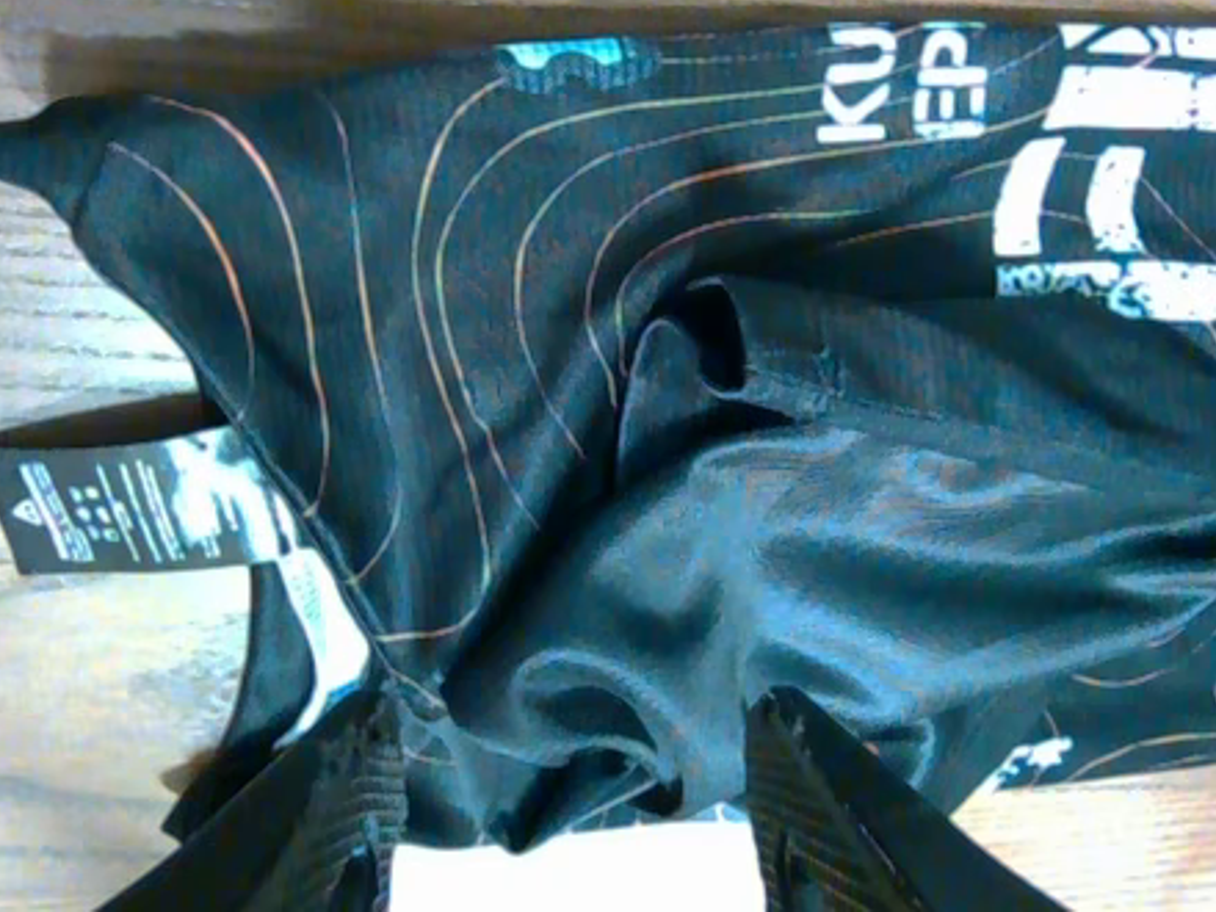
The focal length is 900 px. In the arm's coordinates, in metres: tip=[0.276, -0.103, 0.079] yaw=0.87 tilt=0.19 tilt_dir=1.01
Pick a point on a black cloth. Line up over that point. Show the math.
Black cloth: at (849, 360)
Spot straight below the gripper: (498, 447)
Error right in the image ~ 0.058 m
Error up in the image ~ 0.017 m
Image right, in the arm's axes = (cos(yaw), sin(yaw)) = (cos(0.87), sin(0.87)) = (0.645, 0.764)
Image up, in the arm's axes = (-sin(yaw), cos(yaw)) = (-0.764, 0.645)
Move = error right * image right + error up * image up = 0.058 * (0.645, 0.764) + 0.017 * (-0.764, 0.645) = (0.024, 0.055) m
Goal = tip + move = (0.276, -0.103) + (0.024, 0.055) = (0.300, -0.048) m
Distance to move = sqrt(0.024**2 + 0.055**2) = 0.060 m
Lined up before moving (within 0.02 m)? 0.060 >= 0.02, so no
